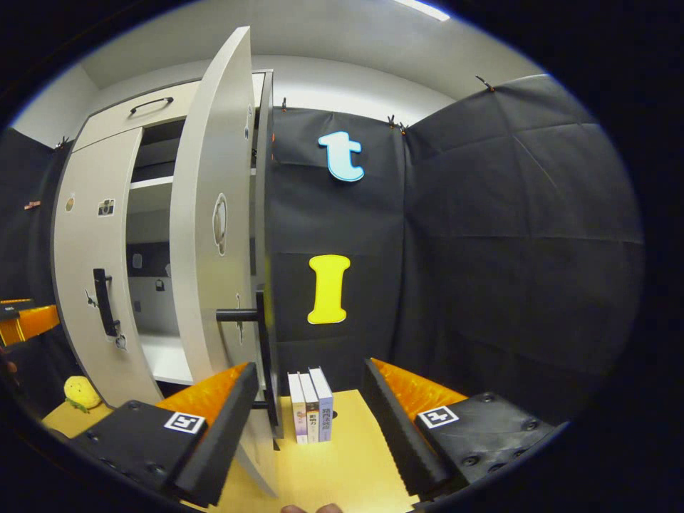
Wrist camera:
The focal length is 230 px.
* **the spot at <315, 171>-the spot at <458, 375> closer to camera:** the spot at <458, 375>
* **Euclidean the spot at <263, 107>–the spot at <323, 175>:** 17 cm
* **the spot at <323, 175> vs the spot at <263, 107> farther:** the spot at <323, 175>
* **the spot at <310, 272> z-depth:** 28 cm
